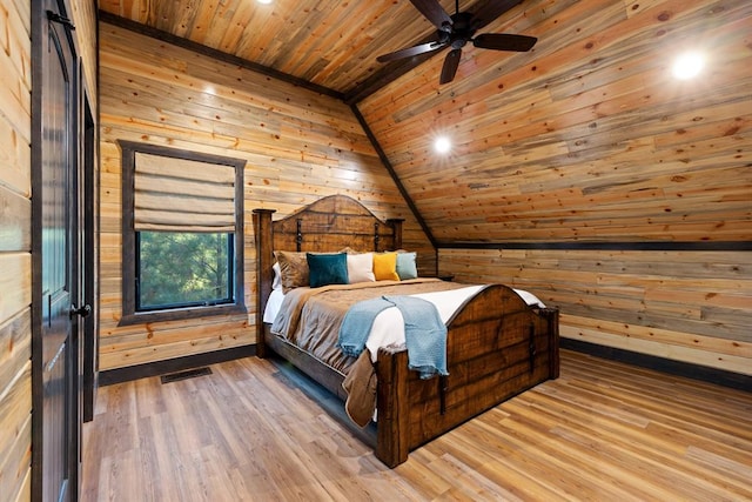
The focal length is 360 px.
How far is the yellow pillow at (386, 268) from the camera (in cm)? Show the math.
Opposite edges: (386, 252), (386, 280)
Actual size ≈ 33.0 cm
Size in pixels = 280 − 252 = 28 px
Depth = focal length × actual size ÷ size in pixels = 360 × 33.0 ÷ 28 = 424.3 cm
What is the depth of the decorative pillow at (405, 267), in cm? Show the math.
Opposite edges: (407, 251), (407, 279)
Actual size ≈ 33.3 cm
Size in pixels = 279 − 251 = 28 px
Depth = focal length × actual size ÷ size in pixels = 360 × 33.3 ÷ 28 = 428.1 cm
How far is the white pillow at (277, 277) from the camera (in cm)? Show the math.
Opposite edges: (276, 262), (276, 288)
Actual size ≈ 28.6 cm
Size in pixels = 288 − 262 = 26 px
Depth = focal length × actual size ÷ size in pixels = 360 × 28.6 ÷ 26 = 396.0 cm
